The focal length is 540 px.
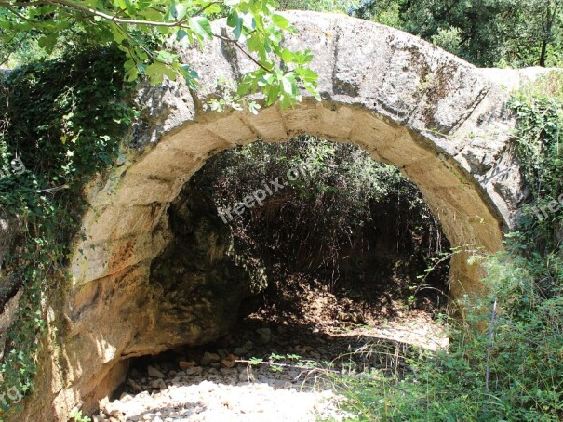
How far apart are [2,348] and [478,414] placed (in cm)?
272

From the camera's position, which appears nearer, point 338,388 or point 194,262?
point 338,388

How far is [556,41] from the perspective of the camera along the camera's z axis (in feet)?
27.7

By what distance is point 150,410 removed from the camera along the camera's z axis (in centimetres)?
469

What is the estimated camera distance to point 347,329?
6.75 metres

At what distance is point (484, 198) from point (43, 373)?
10.7ft

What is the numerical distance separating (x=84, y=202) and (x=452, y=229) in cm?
300

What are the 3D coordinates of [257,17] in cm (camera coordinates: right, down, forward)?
(-11, -89, 252)

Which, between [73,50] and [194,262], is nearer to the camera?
[73,50]

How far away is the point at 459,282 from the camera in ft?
15.2

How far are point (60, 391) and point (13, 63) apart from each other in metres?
2.75

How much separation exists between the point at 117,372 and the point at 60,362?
1.32 metres

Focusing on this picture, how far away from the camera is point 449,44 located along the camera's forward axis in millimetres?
7779

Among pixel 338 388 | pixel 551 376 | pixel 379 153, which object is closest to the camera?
pixel 551 376

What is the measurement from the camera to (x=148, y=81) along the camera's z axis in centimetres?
375

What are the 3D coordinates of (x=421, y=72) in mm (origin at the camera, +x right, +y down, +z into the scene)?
(972, -967, 3792)

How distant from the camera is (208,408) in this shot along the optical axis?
4572mm

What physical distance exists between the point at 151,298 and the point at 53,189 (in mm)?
2073

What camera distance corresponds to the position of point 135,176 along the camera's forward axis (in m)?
3.99

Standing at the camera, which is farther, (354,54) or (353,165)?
(353,165)

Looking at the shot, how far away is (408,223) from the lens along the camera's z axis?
23.8 ft

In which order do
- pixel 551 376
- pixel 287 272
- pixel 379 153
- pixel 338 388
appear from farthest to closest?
pixel 287 272
pixel 379 153
pixel 338 388
pixel 551 376

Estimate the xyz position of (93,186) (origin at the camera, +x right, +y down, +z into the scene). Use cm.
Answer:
(-126, -16, 369)
